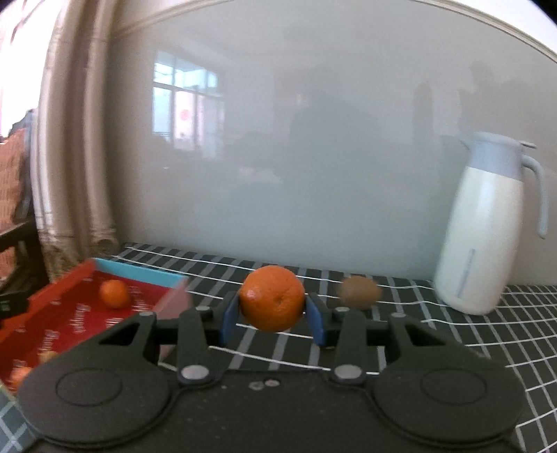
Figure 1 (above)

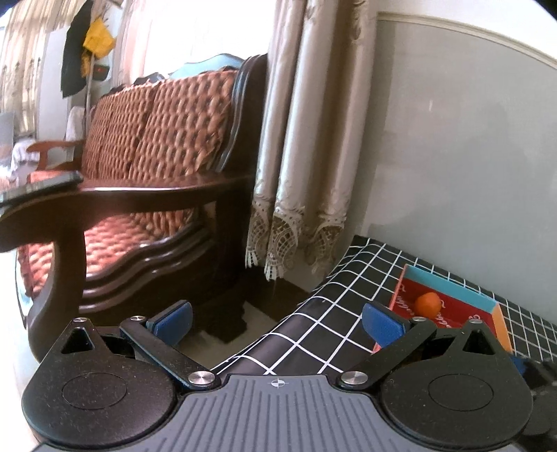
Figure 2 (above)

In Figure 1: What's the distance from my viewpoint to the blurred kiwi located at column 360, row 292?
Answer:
around 31.7cm
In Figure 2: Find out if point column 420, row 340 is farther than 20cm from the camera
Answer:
no
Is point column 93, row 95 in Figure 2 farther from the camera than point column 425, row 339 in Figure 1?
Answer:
yes
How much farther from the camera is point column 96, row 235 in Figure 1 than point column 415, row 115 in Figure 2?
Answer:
7.2cm
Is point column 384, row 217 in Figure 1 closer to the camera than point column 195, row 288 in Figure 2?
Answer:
yes
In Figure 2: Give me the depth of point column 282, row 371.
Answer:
around 22.7cm
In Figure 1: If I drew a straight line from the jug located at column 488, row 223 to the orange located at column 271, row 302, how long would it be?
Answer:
around 32.5cm
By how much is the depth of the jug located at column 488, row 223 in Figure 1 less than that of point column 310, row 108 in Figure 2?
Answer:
17.8cm
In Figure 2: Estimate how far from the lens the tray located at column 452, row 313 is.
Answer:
around 30.6cm
